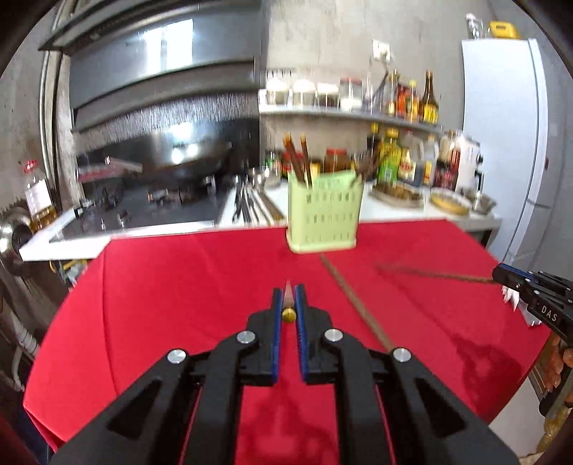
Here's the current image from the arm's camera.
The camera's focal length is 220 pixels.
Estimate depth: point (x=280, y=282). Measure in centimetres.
35.3cm
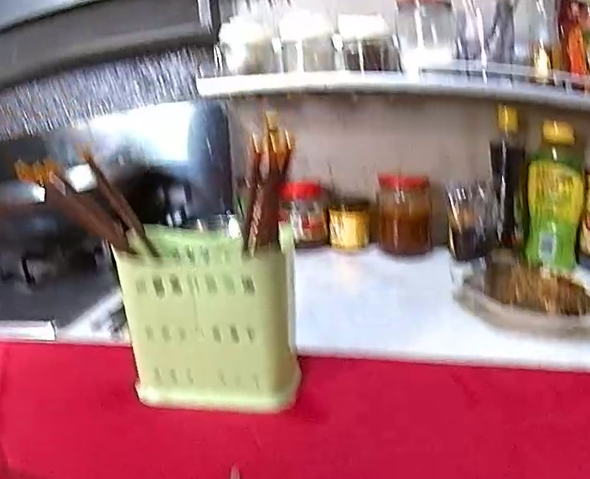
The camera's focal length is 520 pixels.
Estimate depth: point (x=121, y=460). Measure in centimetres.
34.4cm
